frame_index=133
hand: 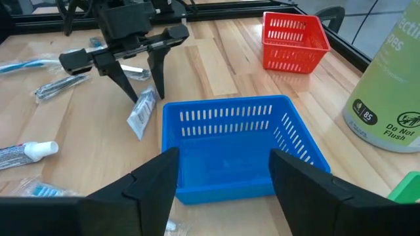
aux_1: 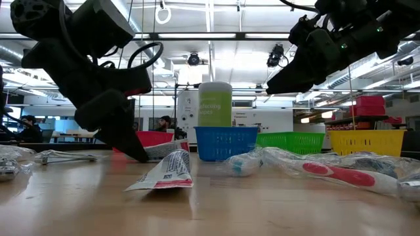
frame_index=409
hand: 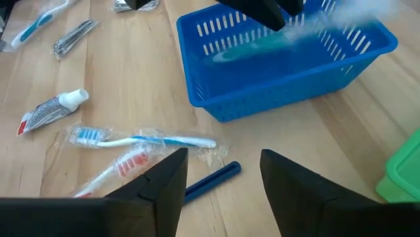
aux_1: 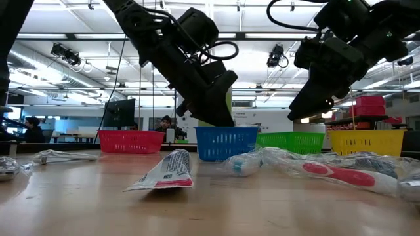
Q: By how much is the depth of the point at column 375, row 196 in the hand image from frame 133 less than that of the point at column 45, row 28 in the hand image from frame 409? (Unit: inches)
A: 13.1
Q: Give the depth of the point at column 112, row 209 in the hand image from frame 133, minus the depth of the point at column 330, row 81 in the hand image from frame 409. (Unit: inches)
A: -4.9
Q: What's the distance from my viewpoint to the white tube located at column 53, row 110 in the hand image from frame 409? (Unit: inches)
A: 10.2
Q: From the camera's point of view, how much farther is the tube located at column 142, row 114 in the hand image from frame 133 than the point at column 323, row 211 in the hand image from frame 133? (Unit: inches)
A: 8.9
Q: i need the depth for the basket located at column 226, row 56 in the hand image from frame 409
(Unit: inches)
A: 9.7
